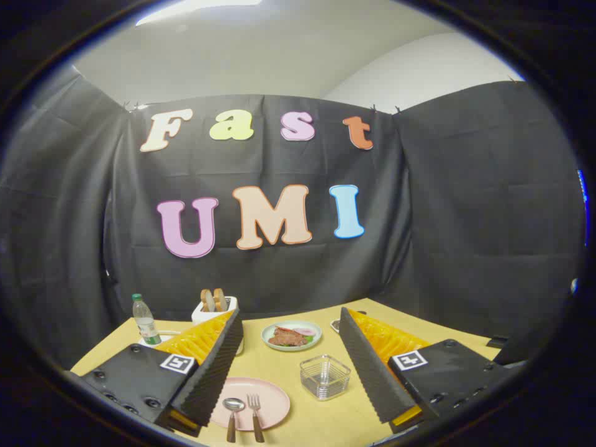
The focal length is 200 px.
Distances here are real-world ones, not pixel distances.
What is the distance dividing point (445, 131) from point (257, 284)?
1.349 meters

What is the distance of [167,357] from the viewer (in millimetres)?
56

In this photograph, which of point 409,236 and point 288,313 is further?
point 409,236

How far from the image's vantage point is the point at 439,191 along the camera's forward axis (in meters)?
0.863

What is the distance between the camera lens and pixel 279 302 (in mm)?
881

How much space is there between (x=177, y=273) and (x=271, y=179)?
26.56 inches

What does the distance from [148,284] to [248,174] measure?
0.786 m

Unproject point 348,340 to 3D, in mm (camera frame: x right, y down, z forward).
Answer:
(36, 93, 117)

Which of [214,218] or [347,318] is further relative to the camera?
[214,218]

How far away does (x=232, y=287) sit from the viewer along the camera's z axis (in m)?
0.844

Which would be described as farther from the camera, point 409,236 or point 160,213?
point 409,236

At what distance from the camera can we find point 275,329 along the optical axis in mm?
602

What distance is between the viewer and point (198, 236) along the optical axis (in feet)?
2.744

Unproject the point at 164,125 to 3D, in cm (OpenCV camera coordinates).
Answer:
(-74.8, -64.9, 84.0)

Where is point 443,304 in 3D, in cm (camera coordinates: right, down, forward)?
(74.8, 46.2, 76.0)

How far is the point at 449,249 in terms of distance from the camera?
79.7 cm

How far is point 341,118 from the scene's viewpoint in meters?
1.076

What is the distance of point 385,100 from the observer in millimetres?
1194

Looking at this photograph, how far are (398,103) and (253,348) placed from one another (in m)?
1.794

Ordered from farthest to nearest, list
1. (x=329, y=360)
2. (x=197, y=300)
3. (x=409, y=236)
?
(x=409, y=236)
(x=197, y=300)
(x=329, y=360)

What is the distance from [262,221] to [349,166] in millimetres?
572

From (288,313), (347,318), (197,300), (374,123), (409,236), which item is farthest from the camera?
(374,123)

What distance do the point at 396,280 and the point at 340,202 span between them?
0.578 meters
